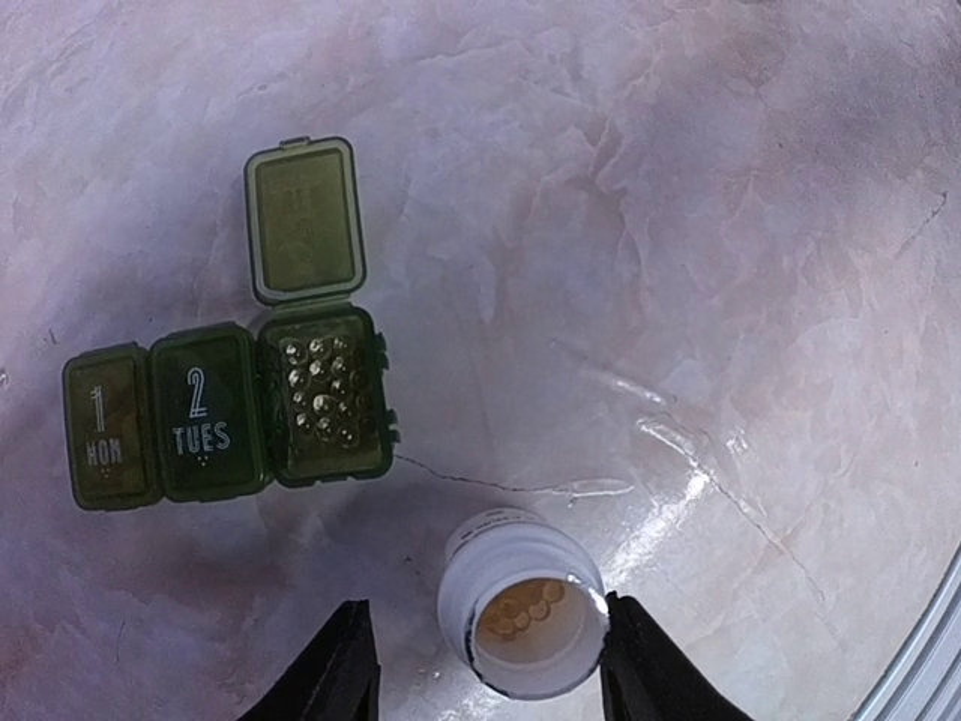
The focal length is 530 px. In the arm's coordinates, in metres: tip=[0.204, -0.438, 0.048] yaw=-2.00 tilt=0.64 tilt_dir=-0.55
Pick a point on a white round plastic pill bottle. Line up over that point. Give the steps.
White round plastic pill bottle: at (521, 607)
Where the gripper would land: (488, 624)
Gap right in the picture ≈ 0.005 m
Gap up in the picture ≈ 0.007 m
Picture right, in the arm's axes = (cos(yaw), sin(yaw)) = (cos(-2.00), sin(-2.00)) = (-0.416, -0.909)
Picture up, in the arm's axes = (-sin(yaw), cos(yaw)) = (0.909, -0.416)
Move = gap right · picture right + gap up · picture up = 0.005 · (-0.416, -0.909) + 0.007 · (0.909, -0.416) = (0.004, -0.007) m
New position = tip + move = (0.204, -0.438) + (0.004, -0.007) = (0.208, -0.445) m
Distance to move = √(0.004² + (-0.007)²) = 0.008 m
Lined up before moving (within 0.02 m)? 0.008 < 0.02, so yes
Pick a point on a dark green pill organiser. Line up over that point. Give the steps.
Dark green pill organiser: at (218, 413)
Where the gripper would land: (488, 624)
Gap right in the picture ≈ -0.060 m
Gap up in the picture ≈ 0.043 m
Picture right, in the arm's axes = (cos(yaw), sin(yaw)) = (cos(-2.00), sin(-2.00)) = (-0.416, -0.909)
Picture up, in the arm's axes = (-sin(yaw), cos(yaw)) = (0.909, -0.416)
Move = gap right · picture right + gap up · picture up = -0.060 · (-0.416, -0.909) + 0.043 · (0.909, -0.416) = (0.064, 0.037) m
New position = tip + move = (0.204, -0.438) + (0.064, 0.037) = (0.268, -0.401) m
Distance to move = √(0.064² + 0.037²) = 0.074 m
Lined up before moving (within 0.02 m)? 0.074 ≥ 0.02, so no
